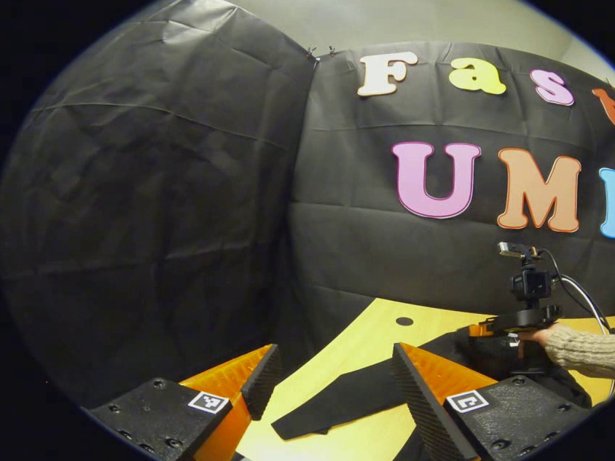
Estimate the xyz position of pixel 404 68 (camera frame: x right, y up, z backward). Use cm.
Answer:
(39.7, 83.8, -72.0)

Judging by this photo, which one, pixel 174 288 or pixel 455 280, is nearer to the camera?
pixel 174 288

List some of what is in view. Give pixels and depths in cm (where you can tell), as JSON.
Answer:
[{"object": "table", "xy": [345, 453]}, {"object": "sleeve", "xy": [323, 409], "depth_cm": 26.0}]

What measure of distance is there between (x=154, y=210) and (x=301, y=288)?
679mm

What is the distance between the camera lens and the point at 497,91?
19.28 inches

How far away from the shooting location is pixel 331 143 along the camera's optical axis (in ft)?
2.992

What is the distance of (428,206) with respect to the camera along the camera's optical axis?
2.283 ft

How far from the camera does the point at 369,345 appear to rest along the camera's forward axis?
45.5 cm

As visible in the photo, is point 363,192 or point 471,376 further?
point 363,192

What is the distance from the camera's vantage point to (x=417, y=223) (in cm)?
71.5

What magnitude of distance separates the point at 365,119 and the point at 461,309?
0.910 m

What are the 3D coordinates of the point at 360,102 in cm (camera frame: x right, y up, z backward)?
(20.9, 63.7, -84.5)

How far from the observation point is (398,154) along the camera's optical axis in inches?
29.51

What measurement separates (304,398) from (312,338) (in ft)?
2.231

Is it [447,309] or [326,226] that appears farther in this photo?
[326,226]

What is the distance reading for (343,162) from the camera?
2.875 ft

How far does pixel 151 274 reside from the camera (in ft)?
1.454

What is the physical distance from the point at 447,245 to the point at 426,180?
261mm
